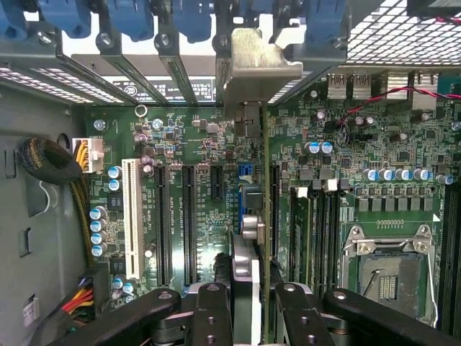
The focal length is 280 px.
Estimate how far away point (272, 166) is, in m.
0.209
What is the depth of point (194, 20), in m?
0.089
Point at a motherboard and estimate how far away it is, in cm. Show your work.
Location: (357, 185)
Opposite edges: (90, 193), (443, 210)
Size in pixels = √((443 - 90)² + (210 - 193)²) = 353 px
Physical size ≈ 27.3 cm
Distance = focal length × physical size / size in pixels = 280 × 27.3 / 353 = 21.7 cm
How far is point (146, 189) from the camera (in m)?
0.208
